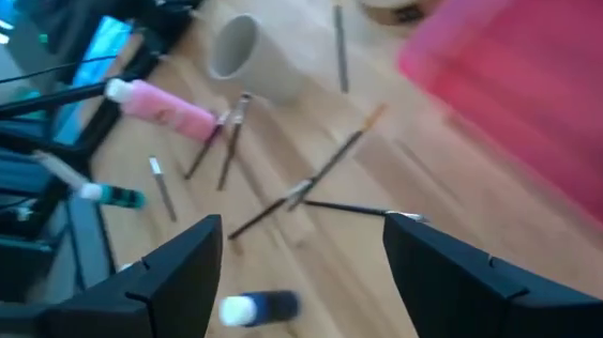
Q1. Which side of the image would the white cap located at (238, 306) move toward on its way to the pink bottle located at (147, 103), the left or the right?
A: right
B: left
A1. B: left

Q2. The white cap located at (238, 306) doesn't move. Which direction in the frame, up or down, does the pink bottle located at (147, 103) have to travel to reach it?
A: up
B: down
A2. B: down

